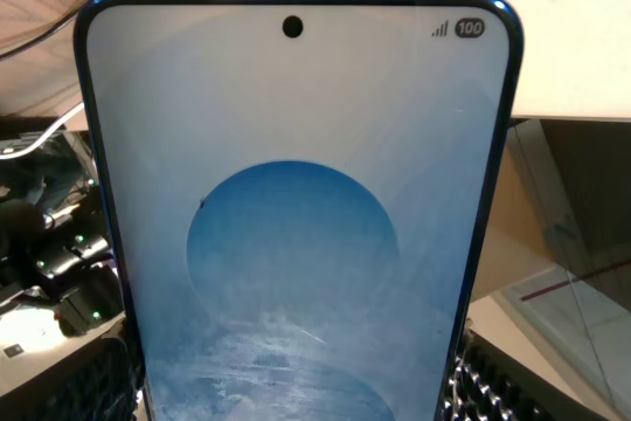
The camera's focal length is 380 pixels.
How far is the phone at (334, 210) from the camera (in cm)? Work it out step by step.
Real span ≈ 7.7 cm
Edge pixels: (108, 210), (489, 210)
Apparent span = 489 − 108 = 381 px
Distance from the camera = focal length × real span / apparent span = 380 × 7.7 / 381 = 7.7 cm
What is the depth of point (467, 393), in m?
0.082
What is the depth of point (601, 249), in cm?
98.6
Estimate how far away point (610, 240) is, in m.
0.960
